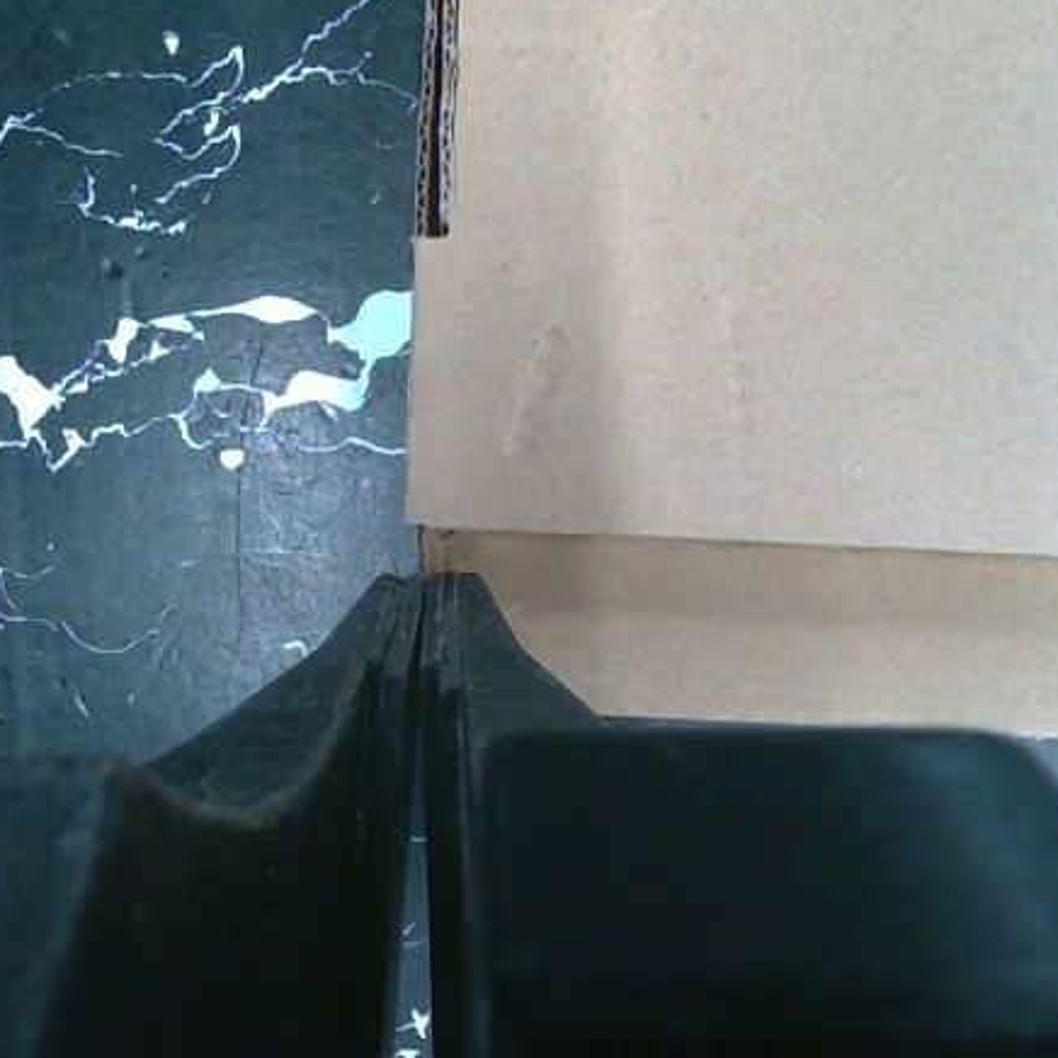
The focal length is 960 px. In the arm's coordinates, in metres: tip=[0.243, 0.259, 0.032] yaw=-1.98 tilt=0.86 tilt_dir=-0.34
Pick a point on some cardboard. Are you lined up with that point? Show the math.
Cardboard: pixel (848, 243)
Going straight down, the gripper lands at: (423, 592)
Offset right in the picture ≈ 0.059 m
Offset up in the picture ≈ 0.050 m
Picture right, in the arm's axes = (cos(yaw), sin(yaw)) = (cos(-1.98), sin(-1.98)) = (-0.398, -0.917)
Picture up, in the arm's axes = (-sin(yaw), cos(yaw)) = (0.917, -0.398)
Move = offset right * picture right + offset up * picture up = 0.059 * (-0.398, -0.917) + 0.050 * (0.917, -0.398) = (0.022, -0.074) m
Goal = tip + move = (0.243, 0.259) + (0.022, -0.074) = (0.265, 0.185) m
Length of the move = sqrt(0.022^2 + (-0.074)^2) = 0.077 m
Lined up (within 0.02 m)? 0.077 >= 0.02, so no
